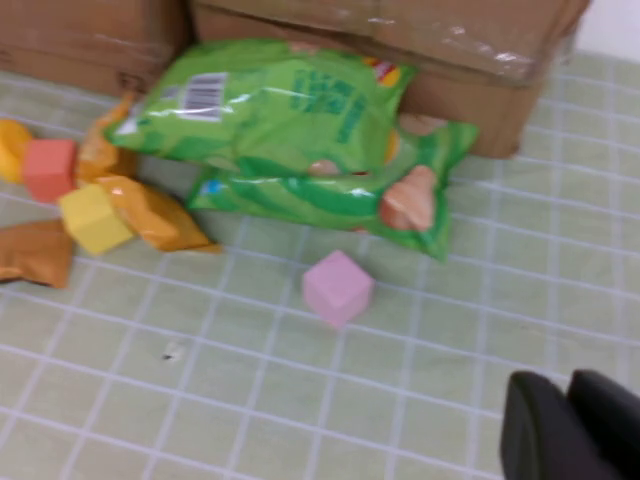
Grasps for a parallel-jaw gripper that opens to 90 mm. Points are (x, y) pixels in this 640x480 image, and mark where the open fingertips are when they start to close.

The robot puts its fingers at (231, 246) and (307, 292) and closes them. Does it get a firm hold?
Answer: No

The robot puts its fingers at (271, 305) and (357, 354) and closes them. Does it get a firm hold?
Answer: No

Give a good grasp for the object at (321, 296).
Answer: [[290, 276], [382, 322]]

